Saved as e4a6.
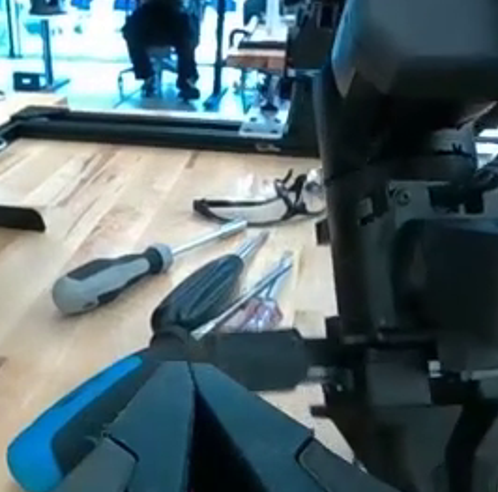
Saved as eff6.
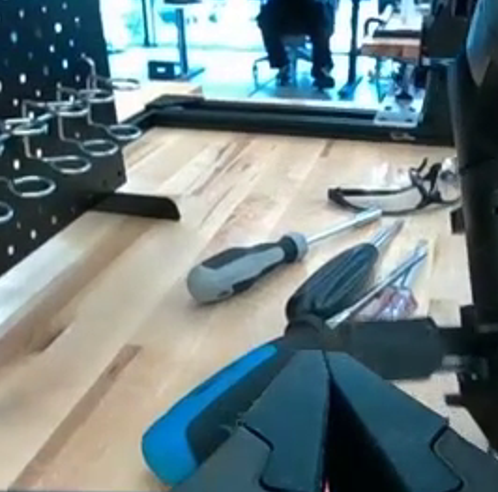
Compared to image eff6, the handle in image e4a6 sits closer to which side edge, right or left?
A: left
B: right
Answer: A
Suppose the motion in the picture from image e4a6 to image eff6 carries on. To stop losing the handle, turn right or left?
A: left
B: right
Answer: B
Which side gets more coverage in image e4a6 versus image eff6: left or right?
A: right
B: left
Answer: A
